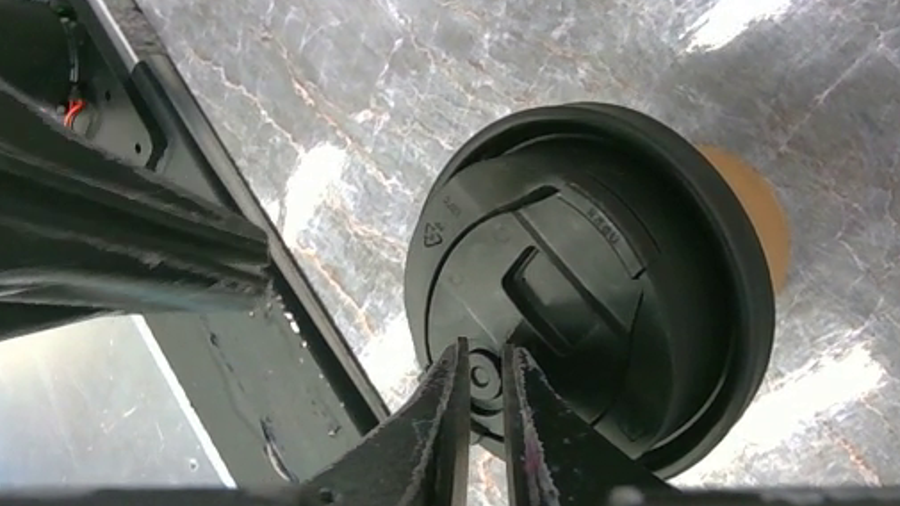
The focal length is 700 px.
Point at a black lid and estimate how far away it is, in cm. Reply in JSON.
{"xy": [642, 284], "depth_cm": 12.9}
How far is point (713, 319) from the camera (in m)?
0.134
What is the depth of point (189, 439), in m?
0.429
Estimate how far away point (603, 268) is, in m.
0.133
